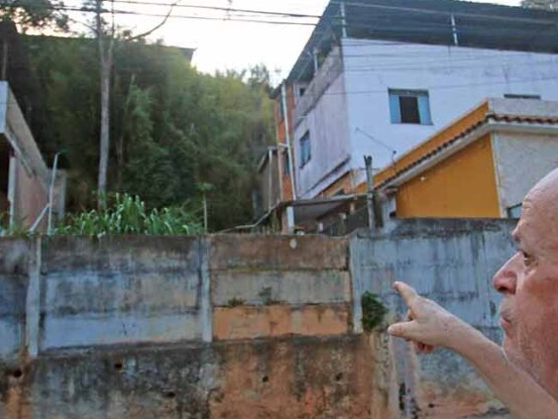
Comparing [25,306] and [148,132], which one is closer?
[25,306]

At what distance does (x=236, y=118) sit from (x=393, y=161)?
8.09m

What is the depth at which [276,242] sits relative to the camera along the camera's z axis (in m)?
6.49

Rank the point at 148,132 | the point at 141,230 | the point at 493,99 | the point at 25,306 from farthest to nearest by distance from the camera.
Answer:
the point at 148,132, the point at 493,99, the point at 141,230, the point at 25,306

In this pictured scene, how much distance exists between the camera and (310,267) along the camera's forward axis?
653cm

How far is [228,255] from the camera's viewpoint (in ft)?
20.8

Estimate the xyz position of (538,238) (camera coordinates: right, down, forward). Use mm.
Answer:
(382, 43, 812)

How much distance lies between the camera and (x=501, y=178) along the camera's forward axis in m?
10.1

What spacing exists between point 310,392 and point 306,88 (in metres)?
15.4

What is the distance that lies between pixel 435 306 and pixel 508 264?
0.50m

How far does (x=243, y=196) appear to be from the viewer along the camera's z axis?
2029cm

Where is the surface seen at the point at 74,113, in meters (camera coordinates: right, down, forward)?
(-6.74, -3.15, 18.29)

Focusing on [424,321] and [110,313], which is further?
[110,313]

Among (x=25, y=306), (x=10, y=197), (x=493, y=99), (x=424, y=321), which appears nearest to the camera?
(x=424, y=321)

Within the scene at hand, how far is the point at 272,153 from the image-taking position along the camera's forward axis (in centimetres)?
2096

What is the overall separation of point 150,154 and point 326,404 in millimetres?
12322

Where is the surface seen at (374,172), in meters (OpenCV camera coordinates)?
(2.51, -0.97, 14.45)

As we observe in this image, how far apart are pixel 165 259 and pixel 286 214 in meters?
8.02

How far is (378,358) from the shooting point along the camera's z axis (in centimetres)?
650

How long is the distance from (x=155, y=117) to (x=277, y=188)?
5358 millimetres

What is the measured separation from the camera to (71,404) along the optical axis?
18.3 ft

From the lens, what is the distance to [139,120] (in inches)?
681

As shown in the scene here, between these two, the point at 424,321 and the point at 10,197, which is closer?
the point at 424,321
